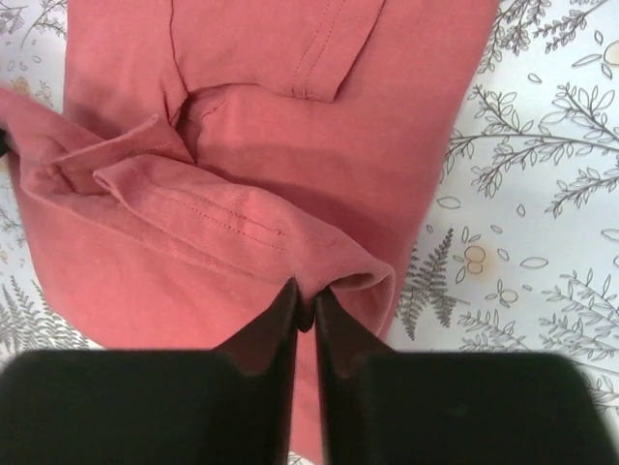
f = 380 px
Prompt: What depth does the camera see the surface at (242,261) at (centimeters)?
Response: 17.8 centimeters

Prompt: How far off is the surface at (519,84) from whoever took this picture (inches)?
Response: 6.1 inches

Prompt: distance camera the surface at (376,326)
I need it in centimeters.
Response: 16.8 centimeters

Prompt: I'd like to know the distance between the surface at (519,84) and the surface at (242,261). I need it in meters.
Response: 0.142 meters

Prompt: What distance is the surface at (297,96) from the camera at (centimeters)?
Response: 18.3 centimeters

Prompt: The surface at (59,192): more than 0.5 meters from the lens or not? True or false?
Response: False

